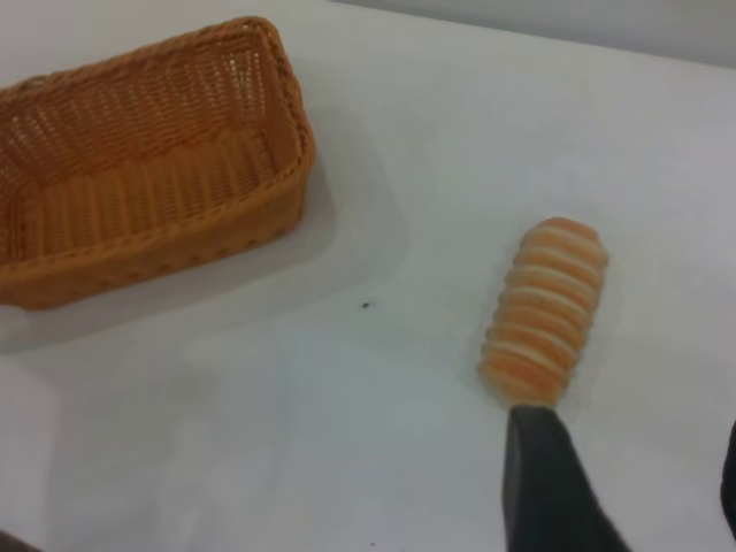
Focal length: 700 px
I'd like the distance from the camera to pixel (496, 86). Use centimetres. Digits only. 65
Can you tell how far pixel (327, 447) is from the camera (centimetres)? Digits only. 48
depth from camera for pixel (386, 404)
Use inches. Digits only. 19
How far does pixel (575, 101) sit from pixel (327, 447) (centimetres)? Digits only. 37
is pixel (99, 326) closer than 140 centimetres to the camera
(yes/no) Yes.
